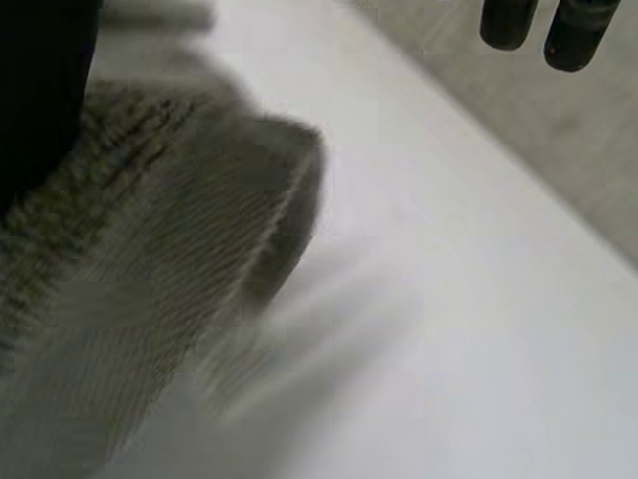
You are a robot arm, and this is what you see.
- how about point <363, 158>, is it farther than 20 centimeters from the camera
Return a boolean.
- True
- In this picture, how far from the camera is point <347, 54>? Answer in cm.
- 62.8 centimeters from the camera.
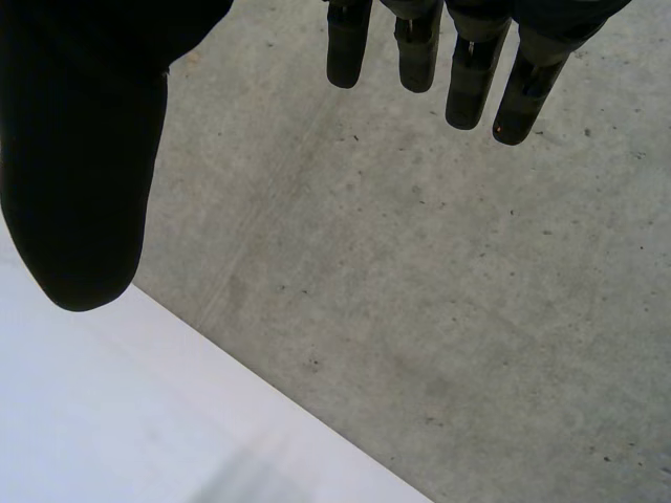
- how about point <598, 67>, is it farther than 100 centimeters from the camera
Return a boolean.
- False
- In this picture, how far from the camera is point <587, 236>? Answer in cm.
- 59.0 centimeters from the camera.
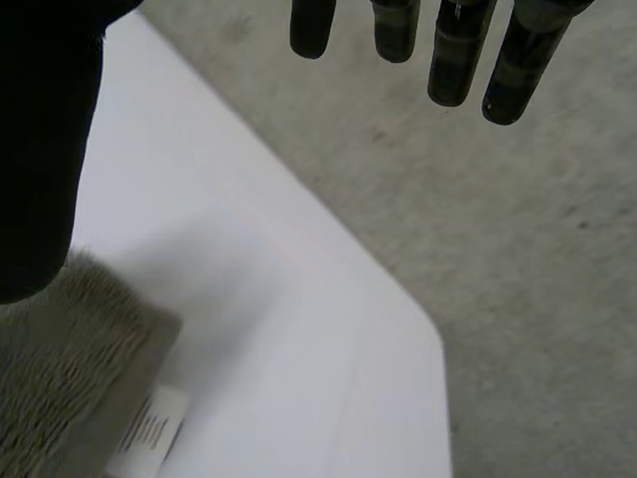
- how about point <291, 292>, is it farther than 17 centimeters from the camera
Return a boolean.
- True
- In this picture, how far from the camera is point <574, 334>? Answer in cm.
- 59.8 centimeters from the camera.
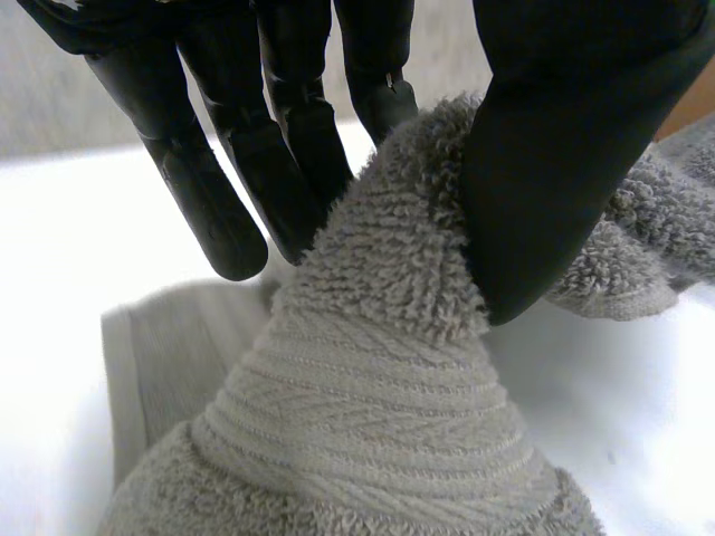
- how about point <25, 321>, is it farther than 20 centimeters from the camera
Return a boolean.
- True
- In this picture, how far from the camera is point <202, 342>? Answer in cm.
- 31.2 centimeters from the camera.
